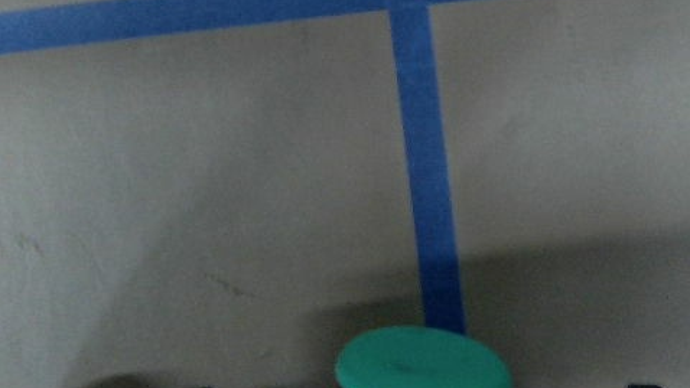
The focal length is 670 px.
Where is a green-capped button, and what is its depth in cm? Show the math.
Position in the image: (423, 374)
Endpoints: (336, 361), (509, 386)
Size in the image = √((509 − 336)² + (386 − 361)²) = 175 px
Actual size ≈ 3.7 cm
Depth = focal length × actual size / size in the image = 670 × 3.7 / 175 = 14.2 cm
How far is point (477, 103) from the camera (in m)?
0.167
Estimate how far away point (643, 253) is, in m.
0.169
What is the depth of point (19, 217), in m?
0.166
